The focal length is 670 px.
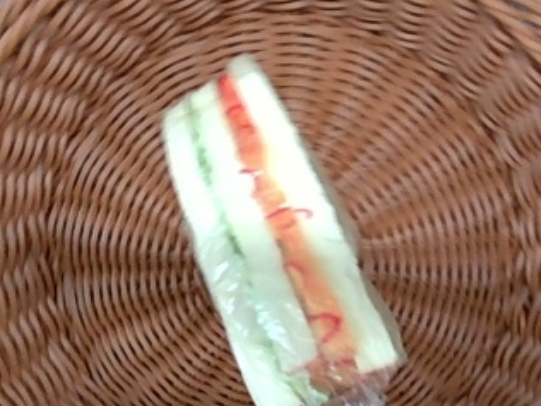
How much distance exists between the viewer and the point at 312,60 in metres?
0.300

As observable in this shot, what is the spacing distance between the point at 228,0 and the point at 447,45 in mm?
95

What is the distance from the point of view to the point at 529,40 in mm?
246

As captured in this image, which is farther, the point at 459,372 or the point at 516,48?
the point at 459,372

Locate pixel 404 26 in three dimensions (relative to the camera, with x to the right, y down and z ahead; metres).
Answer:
(0.057, -0.074, 0.285)

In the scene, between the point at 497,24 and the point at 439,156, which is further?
the point at 439,156

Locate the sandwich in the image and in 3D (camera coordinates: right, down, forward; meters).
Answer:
(274,256), at (0.002, 0.017, 0.216)

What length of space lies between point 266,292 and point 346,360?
3.4 centimetres

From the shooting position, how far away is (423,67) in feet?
0.972

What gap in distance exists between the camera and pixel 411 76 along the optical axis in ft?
0.974

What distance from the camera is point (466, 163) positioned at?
0.296 meters

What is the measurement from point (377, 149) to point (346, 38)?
0.165 ft

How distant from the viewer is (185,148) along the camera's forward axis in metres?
0.254

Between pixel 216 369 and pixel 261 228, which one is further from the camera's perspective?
pixel 216 369

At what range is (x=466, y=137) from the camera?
29.6cm

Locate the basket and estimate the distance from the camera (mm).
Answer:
(26,281), 312 mm

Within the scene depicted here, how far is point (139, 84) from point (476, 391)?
0.210m

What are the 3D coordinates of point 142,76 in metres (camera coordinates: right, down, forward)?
(-0.056, -0.056, 0.309)

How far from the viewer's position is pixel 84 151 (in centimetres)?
31.4
